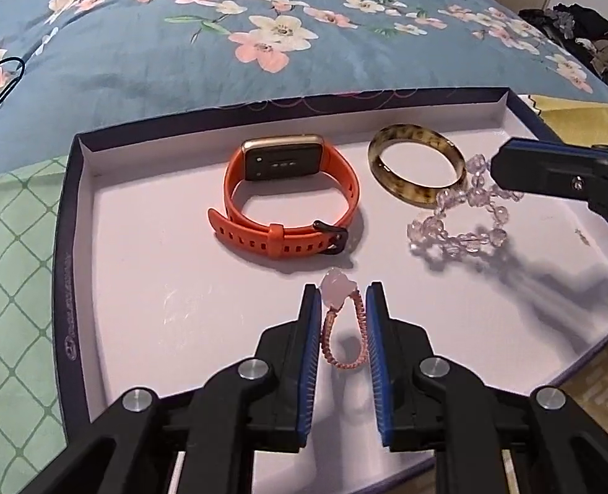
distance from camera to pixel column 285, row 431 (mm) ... 71
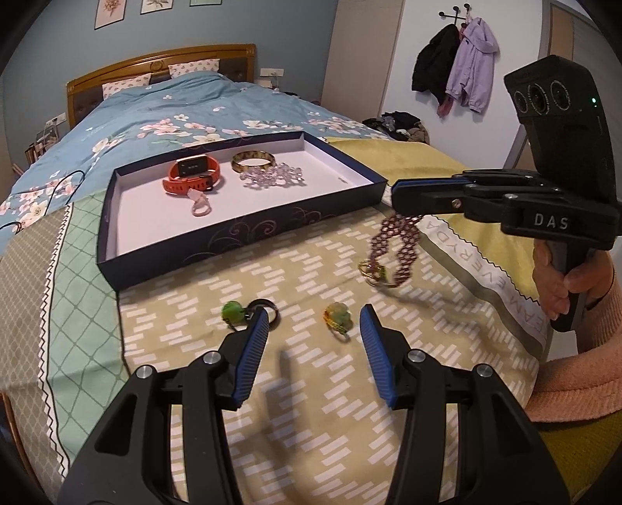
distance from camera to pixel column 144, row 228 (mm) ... 193
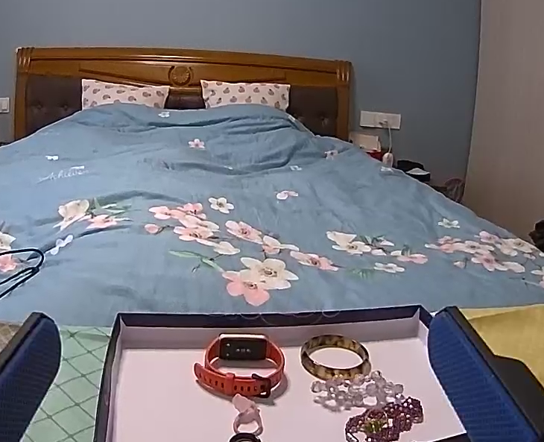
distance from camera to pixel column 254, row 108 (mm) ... 2110
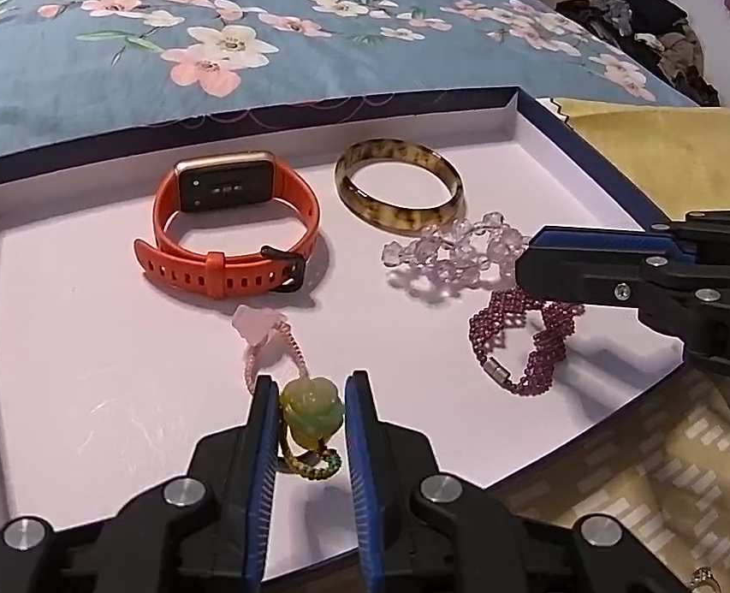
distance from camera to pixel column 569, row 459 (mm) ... 172
